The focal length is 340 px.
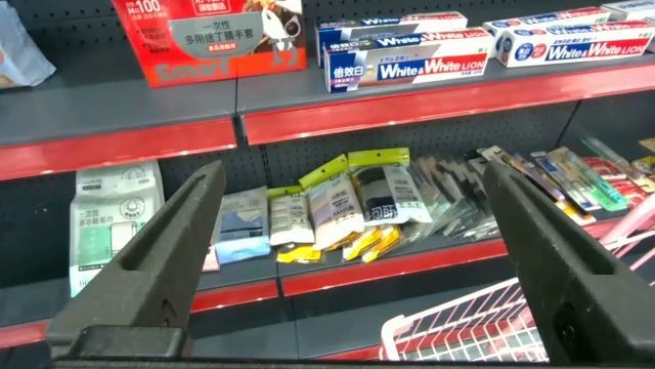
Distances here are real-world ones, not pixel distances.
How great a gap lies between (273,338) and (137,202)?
0.568 metres

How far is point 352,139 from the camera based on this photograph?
0.852 meters

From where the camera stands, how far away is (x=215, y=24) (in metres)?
0.463

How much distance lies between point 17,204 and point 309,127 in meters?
0.780

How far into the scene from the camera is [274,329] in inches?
41.04

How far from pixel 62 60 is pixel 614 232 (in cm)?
92.1

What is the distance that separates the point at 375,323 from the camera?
3.412 ft

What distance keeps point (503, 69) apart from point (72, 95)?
634 mm

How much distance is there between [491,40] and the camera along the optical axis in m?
0.450

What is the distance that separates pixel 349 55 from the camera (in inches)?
17.02

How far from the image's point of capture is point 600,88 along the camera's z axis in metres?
0.499

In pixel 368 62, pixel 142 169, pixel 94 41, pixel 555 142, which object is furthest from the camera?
pixel 555 142

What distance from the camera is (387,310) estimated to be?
1066mm

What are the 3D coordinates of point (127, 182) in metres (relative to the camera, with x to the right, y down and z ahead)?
(-0.427, -0.005, 0.754)

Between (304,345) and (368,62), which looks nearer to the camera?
(368,62)

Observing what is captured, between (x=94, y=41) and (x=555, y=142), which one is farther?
(x=555, y=142)

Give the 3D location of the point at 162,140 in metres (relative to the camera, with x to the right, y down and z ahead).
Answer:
(-0.205, -0.057, 0.441)

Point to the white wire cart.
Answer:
(462, 323)
